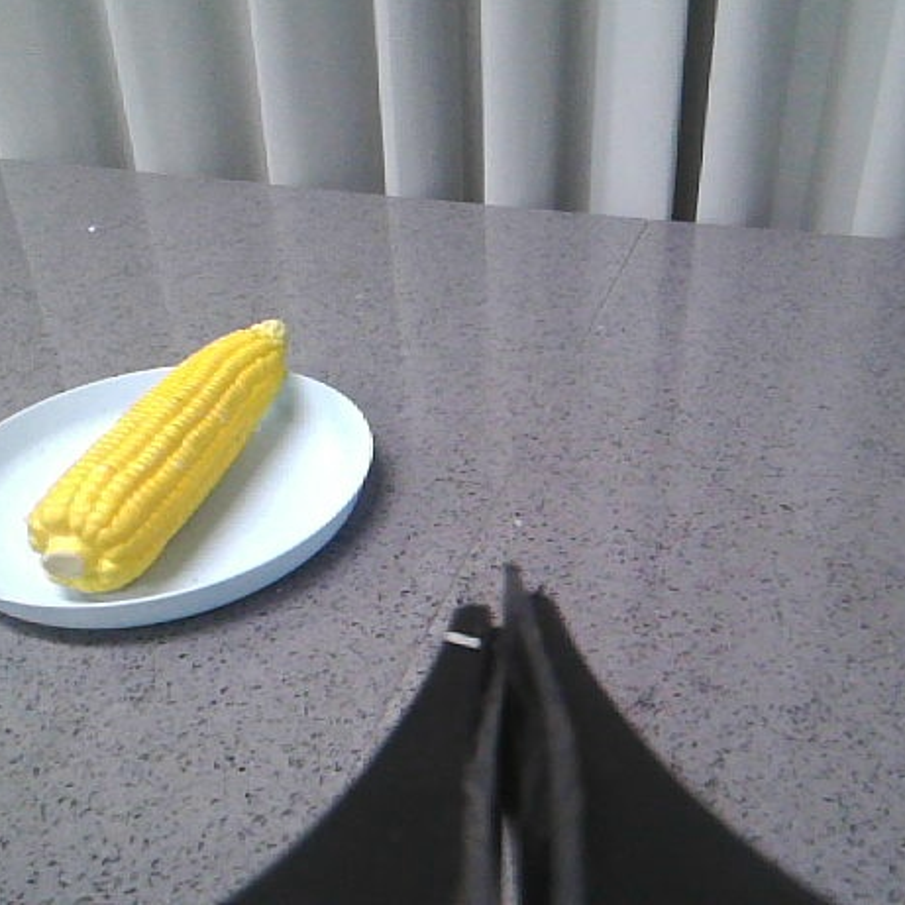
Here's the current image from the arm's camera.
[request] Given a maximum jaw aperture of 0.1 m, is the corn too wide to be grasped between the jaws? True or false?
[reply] false
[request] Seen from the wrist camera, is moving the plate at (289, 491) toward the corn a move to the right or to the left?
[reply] left
